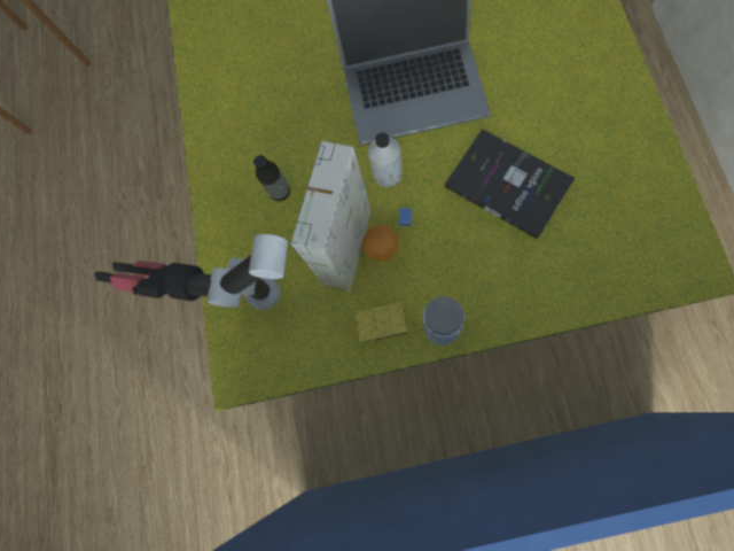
The bottle located at <385, 160> and the laptop located at <407, 64>: which is further from the camera?
(A) the bottle (B) the laptop
B
Can you tell how much farther the camera is from the surface at <146, 248> than from the book located at <509, 183>?
(A) 1.72 meters (B) 0.41 meters (C) 0.84 meters (D) 3.52 meters
C
Which is further into the scene, the sponge located at <381, 323> or the surface at <345, 68>?
(A) the sponge located at <381, 323> (B) the surface at <345, 68>
B
Range to the surface at <212, 527>?
(A) 1.68 meters (B) 0.92 meters (C) 0.51 meters (D) 0.28 meters
A
what depth is the surface at <146, 92> at
(A) 3.62 meters (B) 2.17 meters
B
